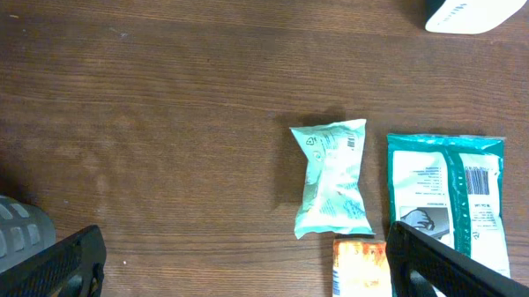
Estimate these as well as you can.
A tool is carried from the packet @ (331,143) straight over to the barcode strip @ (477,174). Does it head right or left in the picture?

right

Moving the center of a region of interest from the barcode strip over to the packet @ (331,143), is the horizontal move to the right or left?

left

